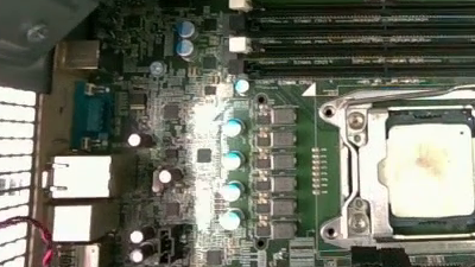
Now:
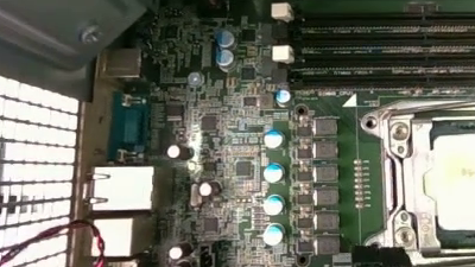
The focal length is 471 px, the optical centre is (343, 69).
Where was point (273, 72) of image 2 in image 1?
[231, 63]
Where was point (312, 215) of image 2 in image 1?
[270, 201]
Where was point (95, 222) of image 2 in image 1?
[55, 209]
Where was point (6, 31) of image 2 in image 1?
out of view
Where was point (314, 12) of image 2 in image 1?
[274, 1]
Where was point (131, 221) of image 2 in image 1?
[90, 208]
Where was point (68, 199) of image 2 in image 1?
[26, 188]
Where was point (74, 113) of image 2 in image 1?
[30, 105]
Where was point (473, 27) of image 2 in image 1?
[433, 17]
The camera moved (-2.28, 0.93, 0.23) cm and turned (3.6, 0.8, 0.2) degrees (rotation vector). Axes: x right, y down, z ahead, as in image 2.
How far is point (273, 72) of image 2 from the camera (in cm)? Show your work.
Same point in image 1: (231, 63)
Lens distortion: small
Without the rotation = (231, 63) rotated by (-3.6, -0.8, -0.2) degrees = (224, 93)
Parallax in x = 224 - 273 = -49 px
Pixels from centre = 224 - 343 = -119 px
Depth = (focal length * move right - pixels from centre * move ahead) / parallax = (471 * (-2.28) - (-119) * 0.23) / (-49) = (-1073.88 - (-27.37)) / (-49) = -1046.51 / (-49) = 21.4 cm
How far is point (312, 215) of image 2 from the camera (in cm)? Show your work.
Same point in image 1: (270, 201)
Lens distortion: small
Without the rotation = (270, 201) rotated by (-3.6, -0.8, -0.2) degrees = (262, 234)
Parallax in x = 262 - 312 = -50 px
Pixels from centre = 262 - 343 = -81 px
Depth = (focal length * move right - pixels from centre * move ahead) / parallax = (471 * (-2.28) - (-81) * 0.23) / (-50) = (-1073.88 - (-18.63)) / (-50) = -1055.25 / (-50) = 21.1 cm
